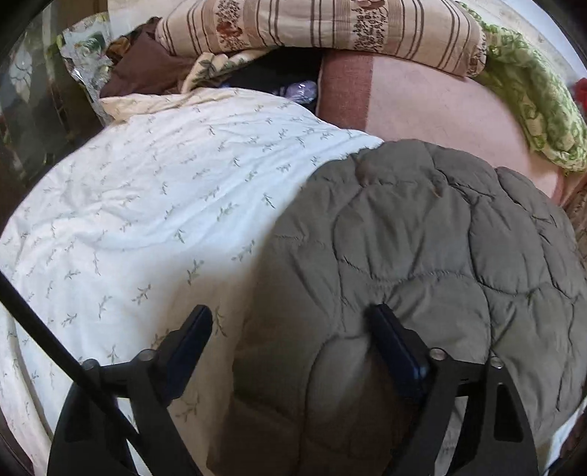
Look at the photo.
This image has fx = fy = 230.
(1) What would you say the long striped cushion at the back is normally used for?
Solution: It is normally used for resting or supporting the head or body.
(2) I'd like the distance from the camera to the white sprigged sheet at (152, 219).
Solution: 22.3 centimeters
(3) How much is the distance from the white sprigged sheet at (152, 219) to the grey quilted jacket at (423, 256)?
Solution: 25.9 centimeters
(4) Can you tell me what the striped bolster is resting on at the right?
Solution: It is resting on top of a pink cushion-like item.
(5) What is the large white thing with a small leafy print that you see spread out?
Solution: It is a bed sheet.
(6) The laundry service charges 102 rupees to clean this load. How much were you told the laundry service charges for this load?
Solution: The laundry service charges 102 rupees.
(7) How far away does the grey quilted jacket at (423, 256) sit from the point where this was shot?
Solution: 11.3 centimeters
